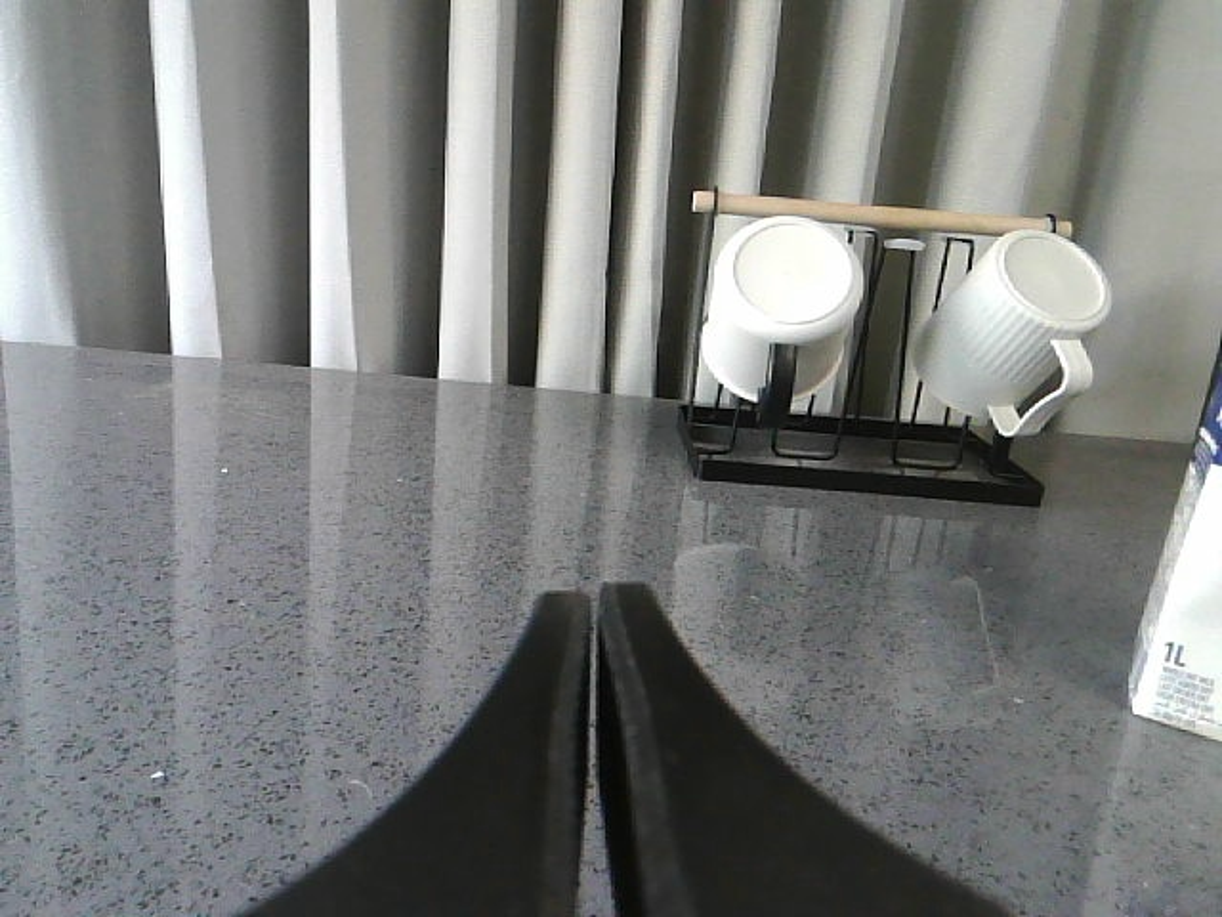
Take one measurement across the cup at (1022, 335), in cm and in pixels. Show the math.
True size ~ 9.6 cm
Opposite edges: (961, 282), (1084, 389)
Size in the image = sqrt((1084 - 961)**2 + (389 - 282)**2) = 163 px
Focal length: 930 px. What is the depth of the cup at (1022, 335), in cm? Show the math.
Depth = focal length * true size / size in the image = 930 * 9.6 / 163 = 54.8 cm
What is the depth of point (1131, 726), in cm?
37.3
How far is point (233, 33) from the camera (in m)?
0.72
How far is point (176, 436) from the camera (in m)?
0.60
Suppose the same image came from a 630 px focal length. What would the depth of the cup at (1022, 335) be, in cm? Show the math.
Depth = focal length * true size / size in the image = 630 * 9.6 / 163 = 37.1 cm
